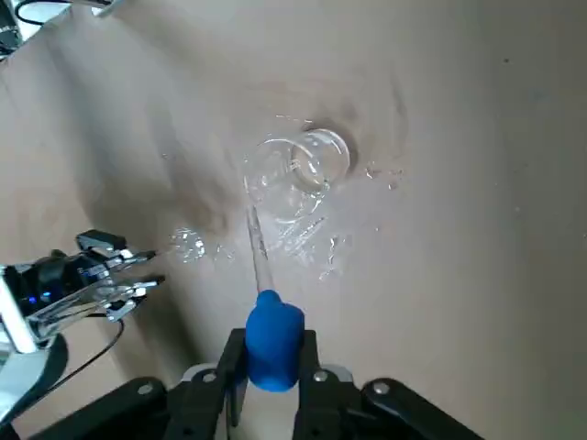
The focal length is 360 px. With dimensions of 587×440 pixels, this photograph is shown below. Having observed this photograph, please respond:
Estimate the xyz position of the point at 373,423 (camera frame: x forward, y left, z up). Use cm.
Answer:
(9.7, -2.2, -5.6)

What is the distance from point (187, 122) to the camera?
1.778ft

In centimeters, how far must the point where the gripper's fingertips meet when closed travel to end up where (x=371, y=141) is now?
34.4

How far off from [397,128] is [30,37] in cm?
64.5

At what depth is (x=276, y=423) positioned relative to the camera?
69.0 cm

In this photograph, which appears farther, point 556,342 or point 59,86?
point 59,86

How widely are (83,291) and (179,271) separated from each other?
225 millimetres

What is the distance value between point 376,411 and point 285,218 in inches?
17.30

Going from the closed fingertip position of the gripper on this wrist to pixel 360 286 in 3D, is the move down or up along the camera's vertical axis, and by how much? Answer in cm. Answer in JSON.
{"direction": "down", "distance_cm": 4.0}

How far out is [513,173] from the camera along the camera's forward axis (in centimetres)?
39.5

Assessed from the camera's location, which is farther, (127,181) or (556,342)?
(127,181)

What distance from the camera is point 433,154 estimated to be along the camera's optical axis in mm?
421

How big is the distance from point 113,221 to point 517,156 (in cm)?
67.1

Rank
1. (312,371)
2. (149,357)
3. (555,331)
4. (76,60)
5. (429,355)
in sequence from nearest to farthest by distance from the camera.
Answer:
(312,371), (555,331), (429,355), (76,60), (149,357)

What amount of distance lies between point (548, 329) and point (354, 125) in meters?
0.350

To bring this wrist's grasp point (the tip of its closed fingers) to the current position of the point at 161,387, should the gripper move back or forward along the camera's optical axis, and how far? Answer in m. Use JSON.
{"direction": "back", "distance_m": 0.050}

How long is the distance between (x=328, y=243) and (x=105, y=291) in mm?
309

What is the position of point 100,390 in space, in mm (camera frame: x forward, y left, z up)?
(927, 512, -444)

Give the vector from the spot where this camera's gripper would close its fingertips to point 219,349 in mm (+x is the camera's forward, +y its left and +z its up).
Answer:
(532, 137, -194)

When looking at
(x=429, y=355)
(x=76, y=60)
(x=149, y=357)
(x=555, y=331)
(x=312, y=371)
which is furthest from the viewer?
(x=149, y=357)

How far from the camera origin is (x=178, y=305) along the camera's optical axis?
0.692 m

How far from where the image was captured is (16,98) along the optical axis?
678 millimetres

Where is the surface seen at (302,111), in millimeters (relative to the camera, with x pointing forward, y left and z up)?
(466, -10, 145)

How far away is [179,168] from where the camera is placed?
0.578 meters

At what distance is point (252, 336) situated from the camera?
0.134m

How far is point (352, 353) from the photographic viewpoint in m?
0.565
